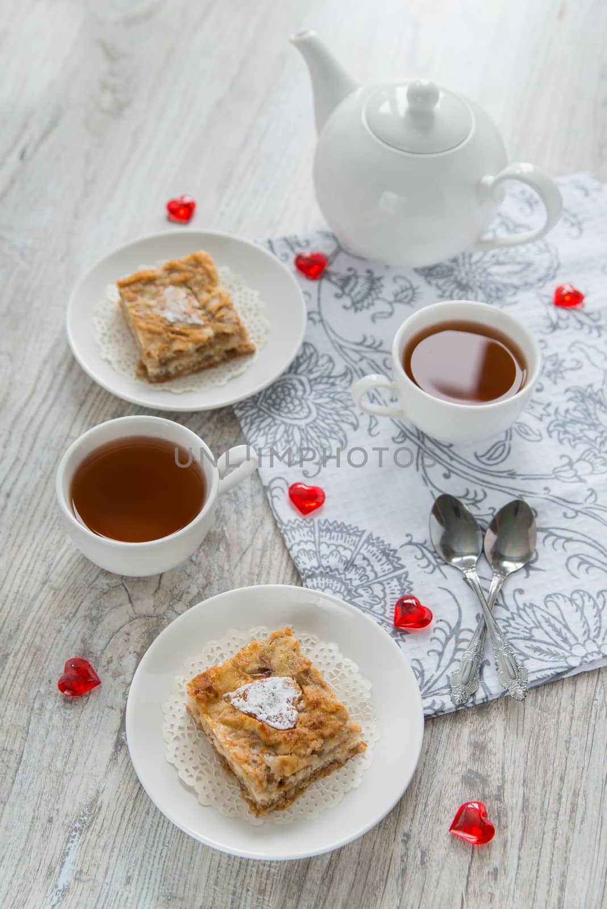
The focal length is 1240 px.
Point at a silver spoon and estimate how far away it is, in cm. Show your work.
Location: (464, 557)
Edge pixels: (439, 495), (520, 699)
Apparent size = √((520 − 439)² + (699 − 495)²) = 219 px
True size ≈ 14.1 cm
Distance from the camera = focal length × true size / apparent size = 1240 × 14.1 / 219 = 79.8 cm
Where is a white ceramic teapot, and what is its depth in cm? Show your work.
Location: (410, 167)
Edge pixels: (292, 40), (529, 242)
Apparent size = √((529 − 292)² + (242 − 40)²) = 311 px
True size ≈ 21.8 cm
Distance from the camera = focal length × true size / apparent size = 1240 × 21.8 / 311 = 86.9 cm
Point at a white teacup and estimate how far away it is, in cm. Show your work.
Location: (162, 545)
Edge pixels: (70, 536), (248, 447)
Apparent size = √((248 − 70)² + (536 − 447)²) = 199 px
True size ≈ 12.1 cm
Distance from the camera = focal length × true size / apparent size = 1240 × 12.1 / 199 = 75.4 cm
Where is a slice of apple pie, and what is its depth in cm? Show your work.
Location: (273, 721)
Edge pixels: (231, 659), (312, 781)
Apparent size = √((312 − 231)² + (781 − 659)²) = 146 px
True size ≈ 8.2 cm
Distance from the camera = focal length × true size / apparent size = 1240 × 8.2 / 146 = 69.6 cm
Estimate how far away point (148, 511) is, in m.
0.769
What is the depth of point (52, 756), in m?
0.724
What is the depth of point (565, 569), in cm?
79.7
